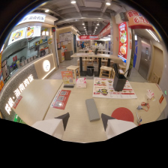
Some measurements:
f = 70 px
Next, the distance between the red round sticker at pixel (123,114) and the printed menu mat at pixel (111,89). Give it in inches.
10.3 inches
How far away from the viewer does pixel (30,67) sit? Give it in inches.
52.6 inches
Could you estimate how far the small stand-up card at pixel (67,78) is from the camera? Give it in inches.
22.4 inches
Okay, the red round sticker at pixel (123,114) versus the red QR placard at pixel (61,99): which one's closer to the camera?
the red round sticker
Checking: how far is the small stand-up card at pixel (67,78) from pixel (30,67)? Give it in inches.
64.4 inches
